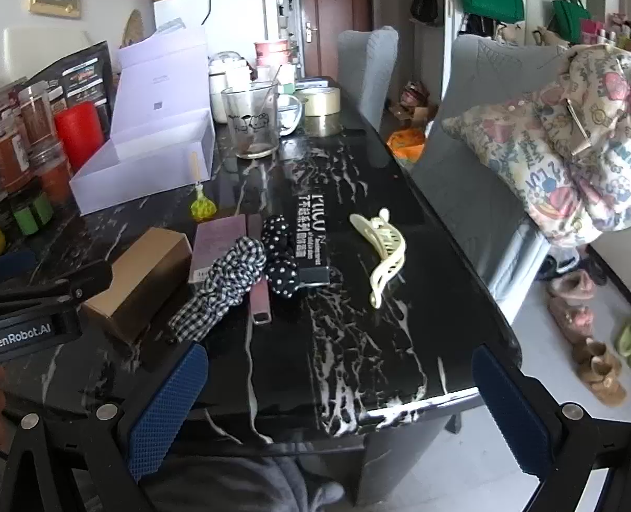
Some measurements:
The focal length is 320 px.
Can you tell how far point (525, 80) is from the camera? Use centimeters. 38.6 cm
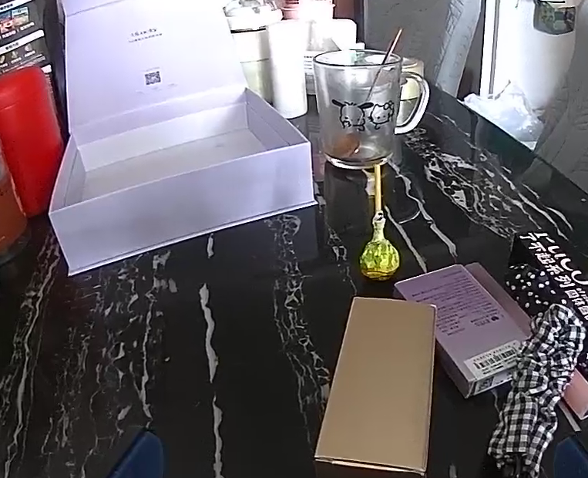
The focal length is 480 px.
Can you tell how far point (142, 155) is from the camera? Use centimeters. 55.4 cm
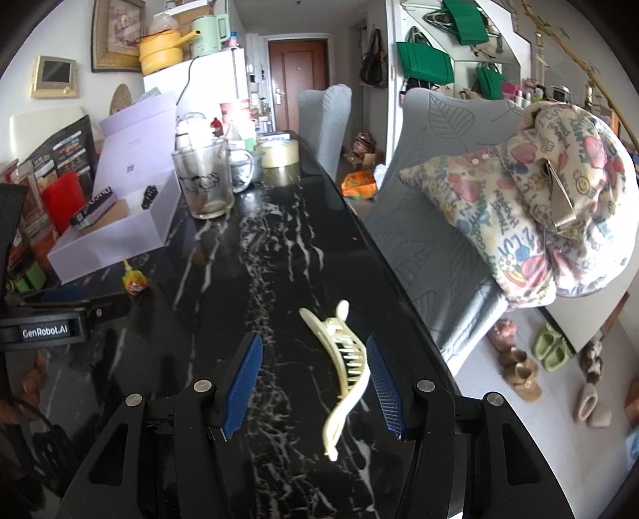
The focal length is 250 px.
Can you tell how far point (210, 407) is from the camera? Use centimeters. 6.5 cm
